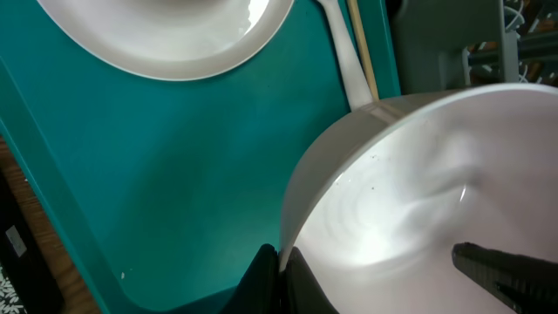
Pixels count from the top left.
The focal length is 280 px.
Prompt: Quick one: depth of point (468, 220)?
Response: The distance between the lens and point (468, 220) is 0.134 m.

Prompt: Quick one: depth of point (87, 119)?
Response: The distance between the lens and point (87, 119) is 0.219 m.

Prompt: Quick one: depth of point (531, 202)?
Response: The distance between the lens and point (531, 202) is 0.114 m.

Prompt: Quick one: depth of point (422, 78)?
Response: The distance between the lens and point (422, 78) is 0.226 m.

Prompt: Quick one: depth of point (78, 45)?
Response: The distance between the lens and point (78, 45) is 0.207 m.

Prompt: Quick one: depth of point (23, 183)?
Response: The distance between the lens and point (23, 183) is 0.223 m.

